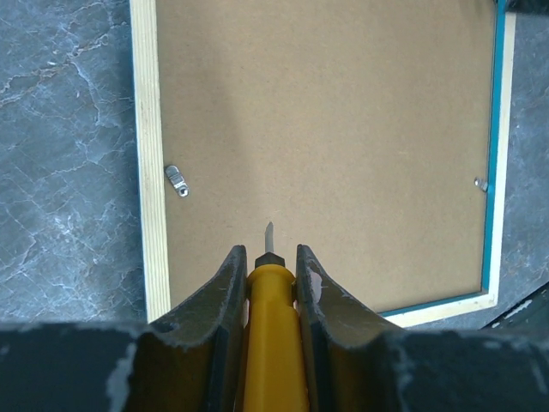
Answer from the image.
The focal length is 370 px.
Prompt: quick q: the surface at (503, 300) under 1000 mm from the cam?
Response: yes

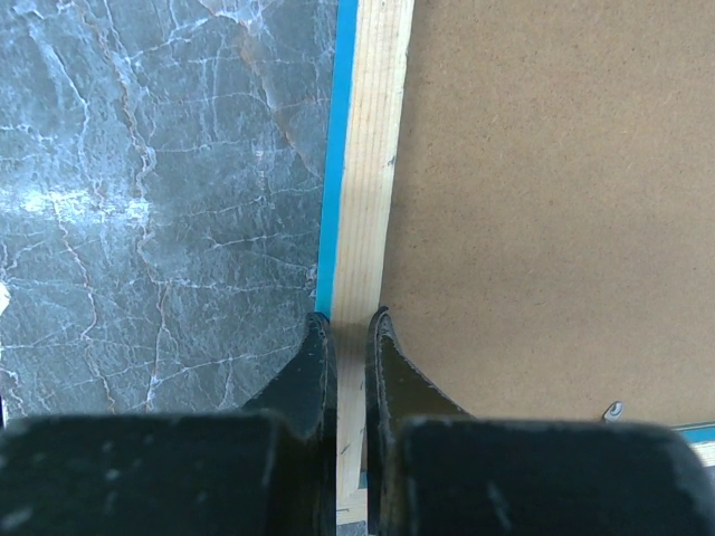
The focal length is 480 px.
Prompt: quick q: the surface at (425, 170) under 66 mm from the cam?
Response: no

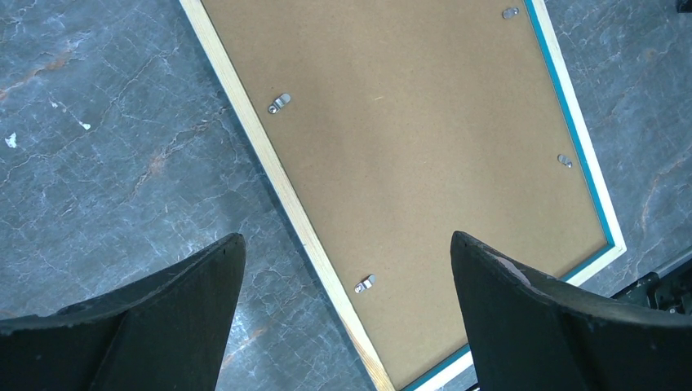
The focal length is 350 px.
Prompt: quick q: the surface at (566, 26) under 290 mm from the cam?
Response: no

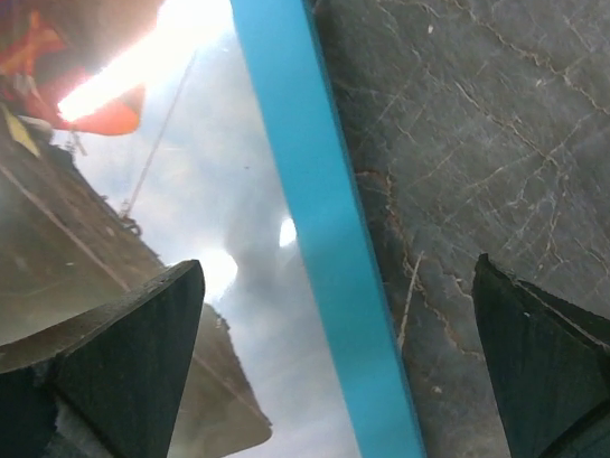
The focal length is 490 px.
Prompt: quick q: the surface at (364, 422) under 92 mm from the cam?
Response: no

